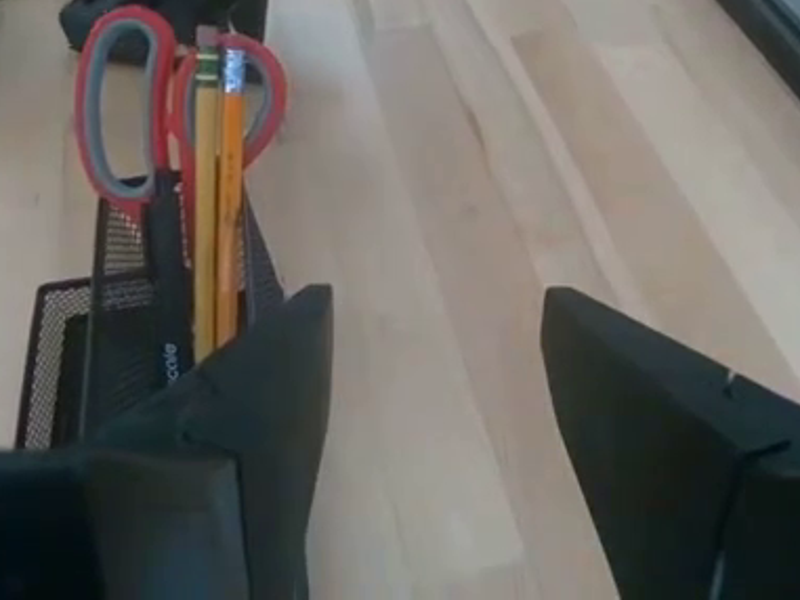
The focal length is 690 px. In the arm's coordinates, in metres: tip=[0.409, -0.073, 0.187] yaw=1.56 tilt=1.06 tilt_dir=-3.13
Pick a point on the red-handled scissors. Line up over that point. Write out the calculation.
Red-handled scissors: pixel (124, 95)
Going straight down, the gripper lands at: (422, 597)
Gap right in the image ≈ -0.174 m
Gap up in the image ≈ 0.278 m
Image right, in the arm's axes = (cos(yaw), sin(yaw)) = (cos(1.56), sin(1.56)) = (0.011, 1.000)
Image up, in the arm's axes = (-sin(yaw), cos(yaw)) = (-1.000, 0.011)
Move = gap right * image right + gap up * image up = -0.174 * (0.011, 1.000) + 0.278 * (-1.000, 0.011) = (-0.280, -0.171) m
New position = tip + move = (0.409, -0.073) + (-0.280, -0.171) = (0.129, -0.244) m
Length of the move = sqrt((-0.280)^2 + (-0.171)^2) = 0.328 m
Lined up already (within 0.02 m)? 0.328 >= 0.02, so no
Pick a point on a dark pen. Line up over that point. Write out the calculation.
Dark pen: pixel (164, 298)
Going straight down, the gripper lands at: (422, 597)
Gap right in the image ≈ -0.092 m
Gap up in the image ≈ 0.083 m
Image right, in the arm's axes = (cos(yaw), sin(yaw)) = (cos(1.56), sin(1.56)) = (0.011, 1.000)
Image up, in the arm's axes = (-sin(yaw), cos(yaw)) = (-1.000, 0.011)
Move = gap right * image right + gap up * image up = -0.092 * (0.011, 1.000) + 0.083 * (-1.000, 0.011) = (-0.084, -0.091) m
New position = tip + move = (0.409, -0.073) + (-0.084, -0.091) = (0.325, -0.164) m
Length of the move = sqrt((-0.084)^2 + (-0.091)^2) = 0.124 m
Lined up already (within 0.02 m)? 0.124 >= 0.02, so no
